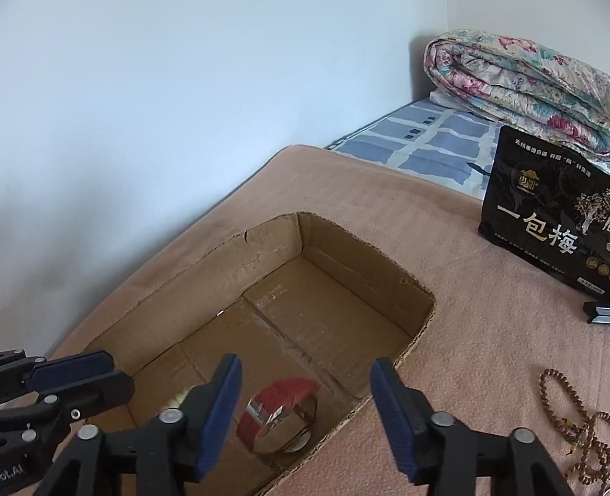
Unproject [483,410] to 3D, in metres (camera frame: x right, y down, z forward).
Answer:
(0.148, 0.127, 0.182)

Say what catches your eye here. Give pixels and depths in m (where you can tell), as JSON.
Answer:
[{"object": "black pouch", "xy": [568, 232]}, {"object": "pink blanket", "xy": [476, 381], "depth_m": 0.202}, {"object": "red-strapped watch", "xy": [279, 417]}, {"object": "brown bead strand", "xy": [587, 434]}]

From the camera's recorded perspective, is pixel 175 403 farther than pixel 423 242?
No

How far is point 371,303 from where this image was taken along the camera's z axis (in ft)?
0.872

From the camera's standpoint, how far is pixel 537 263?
0.932ft

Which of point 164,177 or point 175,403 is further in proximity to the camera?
point 164,177

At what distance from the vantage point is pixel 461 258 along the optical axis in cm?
30.9

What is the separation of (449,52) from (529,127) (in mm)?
344

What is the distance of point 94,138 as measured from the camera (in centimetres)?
25.7

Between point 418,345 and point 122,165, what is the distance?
379 millimetres

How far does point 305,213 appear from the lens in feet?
0.931

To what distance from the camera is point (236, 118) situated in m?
0.412

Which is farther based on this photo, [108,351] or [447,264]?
[447,264]

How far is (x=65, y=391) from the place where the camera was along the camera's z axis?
8.5 centimetres

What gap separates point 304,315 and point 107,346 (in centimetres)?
18.2

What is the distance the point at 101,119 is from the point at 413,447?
1.256 feet

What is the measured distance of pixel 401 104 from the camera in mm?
837

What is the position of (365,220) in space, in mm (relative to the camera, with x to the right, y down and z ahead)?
(77, -36, 371)
